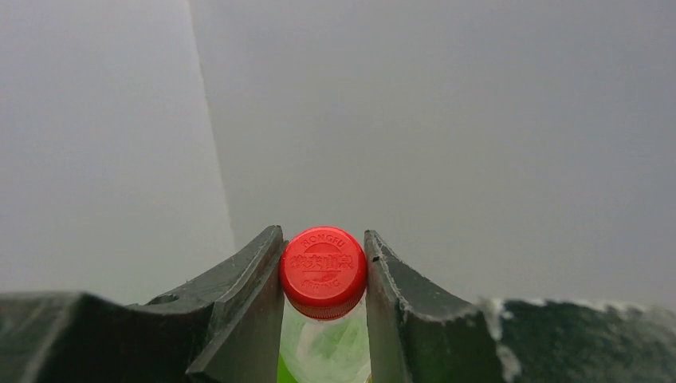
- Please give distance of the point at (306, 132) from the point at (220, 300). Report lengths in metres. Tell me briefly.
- The point at (220, 300) lies at a distance from the point at (306, 132) of about 0.538 metres.
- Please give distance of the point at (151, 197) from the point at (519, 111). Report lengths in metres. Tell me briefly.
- The point at (519, 111) lies at a distance from the point at (151, 197) of about 0.546 metres.
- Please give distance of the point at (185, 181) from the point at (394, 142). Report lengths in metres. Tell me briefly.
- The point at (394, 142) lies at a distance from the point at (185, 181) of about 0.353 metres.
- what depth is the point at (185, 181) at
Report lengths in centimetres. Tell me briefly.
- Measured from the camera, the point at (185, 181) is 57.3 centimetres away.
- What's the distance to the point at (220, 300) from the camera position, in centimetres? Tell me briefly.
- From the lens, the point at (220, 300) is about 7.2 centimetres away.
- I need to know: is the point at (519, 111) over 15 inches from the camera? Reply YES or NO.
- YES.
